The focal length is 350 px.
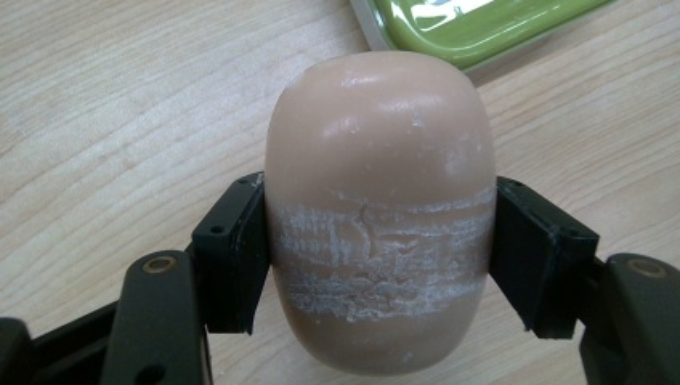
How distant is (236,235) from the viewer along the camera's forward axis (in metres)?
0.068

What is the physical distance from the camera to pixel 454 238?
0.073m

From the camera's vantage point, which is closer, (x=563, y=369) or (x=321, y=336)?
(x=321, y=336)

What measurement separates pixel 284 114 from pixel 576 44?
5.26 inches

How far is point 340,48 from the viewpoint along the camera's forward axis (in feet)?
0.439

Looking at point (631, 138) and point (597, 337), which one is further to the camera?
point (631, 138)

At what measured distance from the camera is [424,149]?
6.7 centimetres

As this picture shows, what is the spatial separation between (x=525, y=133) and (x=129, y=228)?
0.166 meters

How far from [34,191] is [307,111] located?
0.423 ft

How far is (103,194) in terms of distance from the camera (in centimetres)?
13.6

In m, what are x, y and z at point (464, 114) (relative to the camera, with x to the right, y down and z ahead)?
(0.025, -0.016, 0.070)

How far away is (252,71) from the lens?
0.133m

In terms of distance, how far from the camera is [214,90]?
0.437 feet

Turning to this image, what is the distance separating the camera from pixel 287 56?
5.24 inches

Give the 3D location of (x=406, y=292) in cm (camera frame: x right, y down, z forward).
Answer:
(1.4, 2.1, 7.4)

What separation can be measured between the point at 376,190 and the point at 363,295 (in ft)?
0.077

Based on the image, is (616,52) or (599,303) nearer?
(599,303)
